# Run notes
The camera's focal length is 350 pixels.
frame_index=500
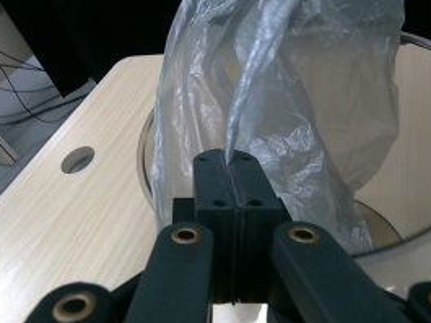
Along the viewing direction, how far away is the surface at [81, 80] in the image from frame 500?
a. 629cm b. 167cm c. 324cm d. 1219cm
b
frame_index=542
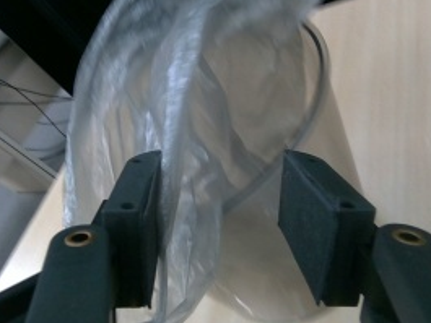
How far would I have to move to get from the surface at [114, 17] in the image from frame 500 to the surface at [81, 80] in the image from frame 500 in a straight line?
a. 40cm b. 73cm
a
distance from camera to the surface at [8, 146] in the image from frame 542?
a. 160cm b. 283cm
a
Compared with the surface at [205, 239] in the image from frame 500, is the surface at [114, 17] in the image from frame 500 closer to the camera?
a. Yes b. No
b
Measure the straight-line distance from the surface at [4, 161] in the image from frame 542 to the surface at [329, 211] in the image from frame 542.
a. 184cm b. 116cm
a
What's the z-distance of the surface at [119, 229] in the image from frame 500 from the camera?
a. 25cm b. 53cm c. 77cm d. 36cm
d
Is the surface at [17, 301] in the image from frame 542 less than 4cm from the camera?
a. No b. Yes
a
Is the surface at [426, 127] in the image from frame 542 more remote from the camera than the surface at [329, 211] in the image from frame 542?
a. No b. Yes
b
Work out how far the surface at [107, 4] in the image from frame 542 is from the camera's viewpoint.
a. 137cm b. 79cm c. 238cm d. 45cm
a
